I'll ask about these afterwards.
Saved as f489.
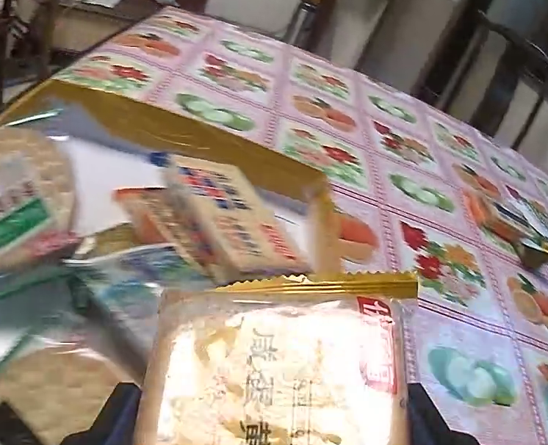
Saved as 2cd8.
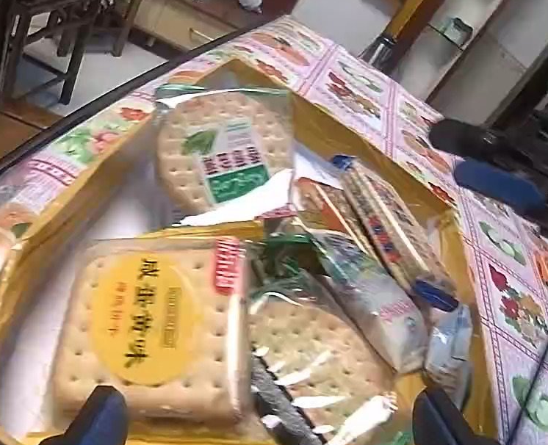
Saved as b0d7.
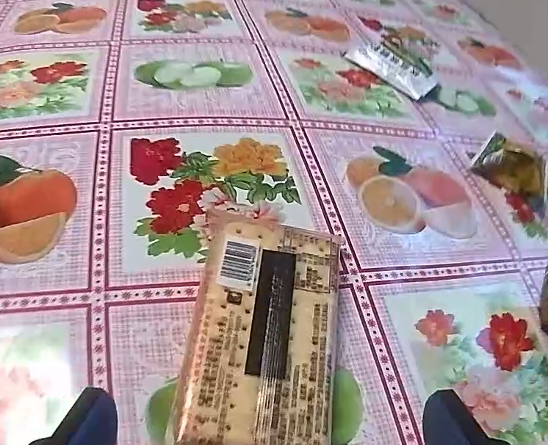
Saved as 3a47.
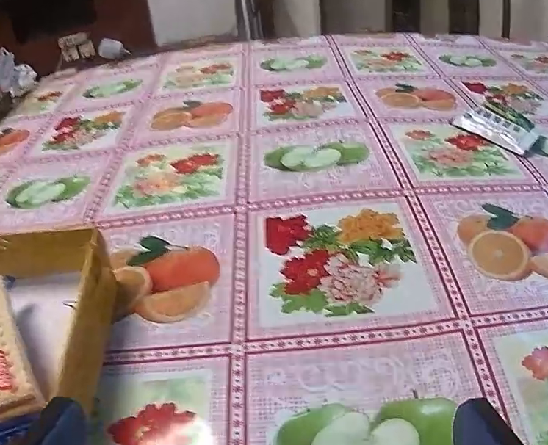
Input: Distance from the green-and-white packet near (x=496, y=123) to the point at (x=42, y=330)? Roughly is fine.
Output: 40 centimeters
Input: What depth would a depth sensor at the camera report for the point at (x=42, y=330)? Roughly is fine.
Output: 24 centimeters
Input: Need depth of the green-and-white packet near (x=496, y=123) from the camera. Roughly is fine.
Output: 37 centimeters
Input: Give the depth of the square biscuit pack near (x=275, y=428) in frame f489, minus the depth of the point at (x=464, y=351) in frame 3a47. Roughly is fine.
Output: -11 centimeters
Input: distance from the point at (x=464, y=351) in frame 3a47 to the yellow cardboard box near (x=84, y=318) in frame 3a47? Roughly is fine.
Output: 19 centimeters
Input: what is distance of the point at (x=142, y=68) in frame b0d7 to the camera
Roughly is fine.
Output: 31 centimeters
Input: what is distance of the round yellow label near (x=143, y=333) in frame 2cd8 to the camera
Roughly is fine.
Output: 14 centimeters
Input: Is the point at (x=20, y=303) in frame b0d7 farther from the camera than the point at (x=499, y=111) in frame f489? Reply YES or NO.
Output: NO
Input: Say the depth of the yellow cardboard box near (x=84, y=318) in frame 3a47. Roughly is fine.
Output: 20 centimeters
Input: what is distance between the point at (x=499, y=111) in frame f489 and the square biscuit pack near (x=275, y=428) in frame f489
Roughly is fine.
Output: 182 centimeters
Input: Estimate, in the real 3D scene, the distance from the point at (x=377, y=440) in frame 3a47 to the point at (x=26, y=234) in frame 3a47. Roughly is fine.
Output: 23 centimeters
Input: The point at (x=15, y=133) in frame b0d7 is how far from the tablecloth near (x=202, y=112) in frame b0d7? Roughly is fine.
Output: 12 centimeters
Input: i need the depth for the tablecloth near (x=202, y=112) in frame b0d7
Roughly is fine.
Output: 28 centimeters
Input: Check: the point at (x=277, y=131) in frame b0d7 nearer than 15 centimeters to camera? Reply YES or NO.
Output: NO
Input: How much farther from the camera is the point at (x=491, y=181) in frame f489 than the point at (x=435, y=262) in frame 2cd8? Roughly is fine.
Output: 36 centimeters
